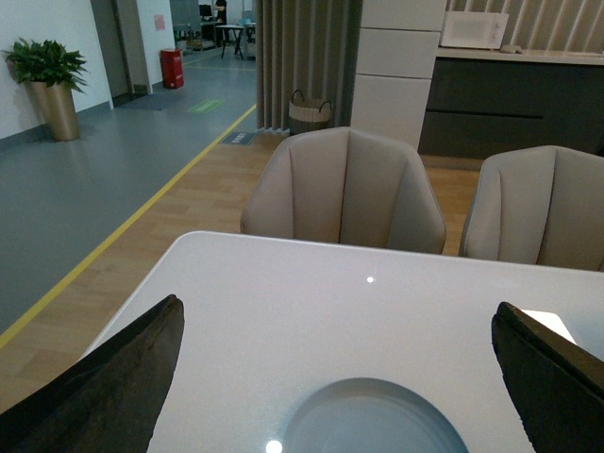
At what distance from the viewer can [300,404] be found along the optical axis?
471 millimetres

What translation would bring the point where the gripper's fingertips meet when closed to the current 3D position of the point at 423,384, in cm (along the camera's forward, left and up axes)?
(39.6, -15.3, -18.1)

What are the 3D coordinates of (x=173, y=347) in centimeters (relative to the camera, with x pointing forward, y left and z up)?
(9.3, 3.2, -2.9)

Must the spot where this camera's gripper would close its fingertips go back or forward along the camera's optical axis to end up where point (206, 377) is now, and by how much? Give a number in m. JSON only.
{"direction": "forward", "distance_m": 0.406}

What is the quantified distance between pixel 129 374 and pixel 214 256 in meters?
0.71

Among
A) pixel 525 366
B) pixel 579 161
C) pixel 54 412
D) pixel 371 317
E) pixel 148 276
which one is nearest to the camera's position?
pixel 54 412

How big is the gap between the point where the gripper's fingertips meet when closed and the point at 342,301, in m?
0.56

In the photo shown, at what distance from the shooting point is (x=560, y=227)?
842mm

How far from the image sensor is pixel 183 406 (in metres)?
0.47

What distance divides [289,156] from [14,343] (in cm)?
138.2

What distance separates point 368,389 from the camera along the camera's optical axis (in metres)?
0.47

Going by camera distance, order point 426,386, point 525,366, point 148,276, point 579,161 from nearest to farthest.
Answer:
point 525,366 → point 426,386 → point 148,276 → point 579,161

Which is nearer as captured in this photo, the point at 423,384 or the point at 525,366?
the point at 525,366

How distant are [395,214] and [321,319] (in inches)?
14.87

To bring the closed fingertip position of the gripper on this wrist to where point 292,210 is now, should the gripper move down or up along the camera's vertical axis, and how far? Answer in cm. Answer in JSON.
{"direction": "up", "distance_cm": 7.1}

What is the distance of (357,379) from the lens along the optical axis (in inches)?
18.55

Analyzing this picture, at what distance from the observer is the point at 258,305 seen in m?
0.64

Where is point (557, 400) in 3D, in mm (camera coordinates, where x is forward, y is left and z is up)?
(76, -52, -35)

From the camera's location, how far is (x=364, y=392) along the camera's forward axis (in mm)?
469

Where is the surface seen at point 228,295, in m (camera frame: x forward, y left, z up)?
(0.662, 0.128, -0.112)

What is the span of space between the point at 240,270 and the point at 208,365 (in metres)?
0.23

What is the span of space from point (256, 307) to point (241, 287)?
0.06 m

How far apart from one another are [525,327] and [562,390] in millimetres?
15

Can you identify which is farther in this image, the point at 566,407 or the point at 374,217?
the point at 374,217

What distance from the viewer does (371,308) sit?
641 mm

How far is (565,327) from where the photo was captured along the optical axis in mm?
605

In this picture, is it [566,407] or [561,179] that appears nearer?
[566,407]
